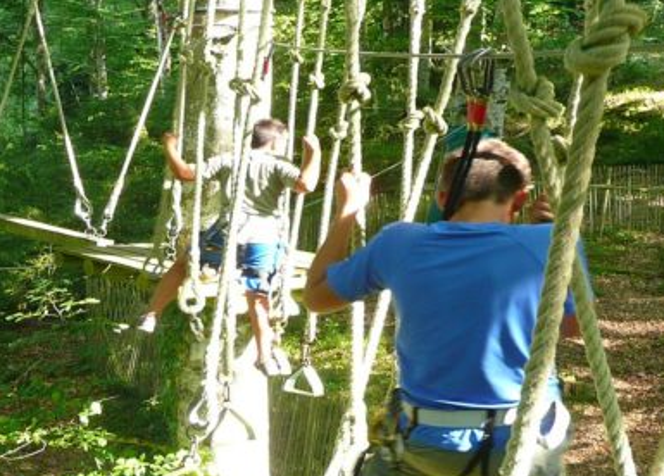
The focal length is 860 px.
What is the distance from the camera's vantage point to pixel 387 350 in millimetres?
7892

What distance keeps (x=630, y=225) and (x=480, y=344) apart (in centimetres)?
991

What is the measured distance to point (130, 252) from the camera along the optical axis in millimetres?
3879

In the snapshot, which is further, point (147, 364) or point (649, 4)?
point (649, 4)

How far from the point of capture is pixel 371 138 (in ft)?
40.7

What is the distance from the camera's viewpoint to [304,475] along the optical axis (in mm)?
5928

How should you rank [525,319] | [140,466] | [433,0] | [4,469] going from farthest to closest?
[433,0], [4,469], [140,466], [525,319]

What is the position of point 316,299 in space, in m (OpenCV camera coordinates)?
(-0.04, 0.14, 1.92)

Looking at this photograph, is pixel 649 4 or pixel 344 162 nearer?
pixel 344 162

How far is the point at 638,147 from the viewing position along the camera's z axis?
12.7m

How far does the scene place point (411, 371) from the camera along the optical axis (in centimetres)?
169

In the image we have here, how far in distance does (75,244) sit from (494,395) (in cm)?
249

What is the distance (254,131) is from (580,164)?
8.05 ft

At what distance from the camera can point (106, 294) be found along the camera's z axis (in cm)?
845

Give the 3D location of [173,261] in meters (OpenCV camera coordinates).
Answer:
(-0.65, 0.09, 3.49)

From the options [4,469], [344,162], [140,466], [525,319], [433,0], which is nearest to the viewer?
[525,319]

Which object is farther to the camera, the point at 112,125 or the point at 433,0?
the point at 112,125

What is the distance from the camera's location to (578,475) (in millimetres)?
6237

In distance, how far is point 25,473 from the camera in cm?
607

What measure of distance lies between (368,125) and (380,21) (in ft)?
4.72

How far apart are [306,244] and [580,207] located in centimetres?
973

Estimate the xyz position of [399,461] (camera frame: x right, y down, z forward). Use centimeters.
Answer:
(13, 45, 174)

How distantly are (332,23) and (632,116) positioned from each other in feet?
18.5
